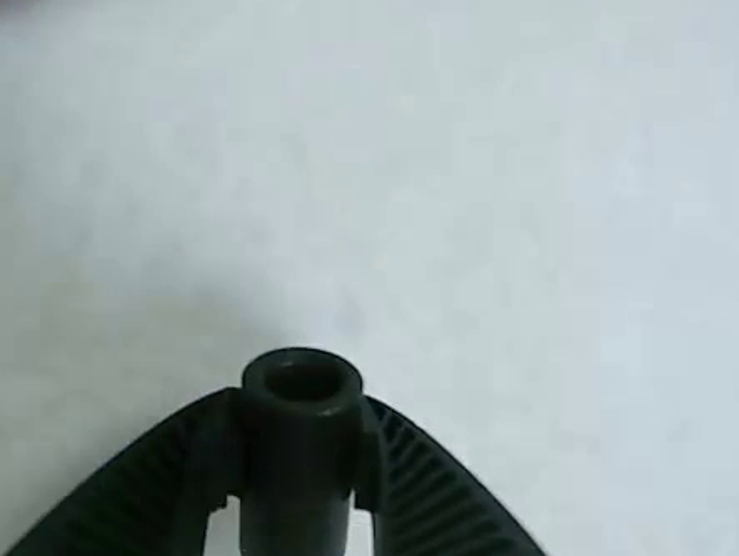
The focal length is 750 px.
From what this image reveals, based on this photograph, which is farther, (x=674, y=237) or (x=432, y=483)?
(x=674, y=237)

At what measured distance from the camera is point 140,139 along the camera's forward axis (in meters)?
0.158

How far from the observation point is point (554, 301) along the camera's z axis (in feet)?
0.542

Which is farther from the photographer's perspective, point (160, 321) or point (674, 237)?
point (674, 237)

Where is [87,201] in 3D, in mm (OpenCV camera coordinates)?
(-59, -16, 154)

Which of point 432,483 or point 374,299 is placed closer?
point 432,483

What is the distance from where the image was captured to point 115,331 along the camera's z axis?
0.150 metres

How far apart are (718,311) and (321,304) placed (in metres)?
0.087

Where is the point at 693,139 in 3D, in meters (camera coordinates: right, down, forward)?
(0.073, -0.031, 0.177)

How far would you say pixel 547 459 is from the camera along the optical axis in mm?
158

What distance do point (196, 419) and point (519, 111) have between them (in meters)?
0.101

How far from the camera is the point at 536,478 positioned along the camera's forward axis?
0.516ft

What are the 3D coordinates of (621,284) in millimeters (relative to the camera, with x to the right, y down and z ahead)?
(55, 2, 168)

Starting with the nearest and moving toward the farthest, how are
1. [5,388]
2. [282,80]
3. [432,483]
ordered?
[432,483], [5,388], [282,80]

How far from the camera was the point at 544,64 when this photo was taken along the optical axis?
0.175 metres

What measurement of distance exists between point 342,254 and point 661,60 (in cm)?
8.7

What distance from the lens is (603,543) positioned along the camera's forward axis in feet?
0.514

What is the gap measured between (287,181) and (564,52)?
7.0cm

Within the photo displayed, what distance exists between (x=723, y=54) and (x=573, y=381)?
0.085m

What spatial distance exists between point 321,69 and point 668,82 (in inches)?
3.13

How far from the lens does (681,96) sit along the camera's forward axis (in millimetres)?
179

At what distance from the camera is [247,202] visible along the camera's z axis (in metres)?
0.159

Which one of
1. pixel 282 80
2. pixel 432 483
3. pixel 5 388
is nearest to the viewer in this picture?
pixel 432 483
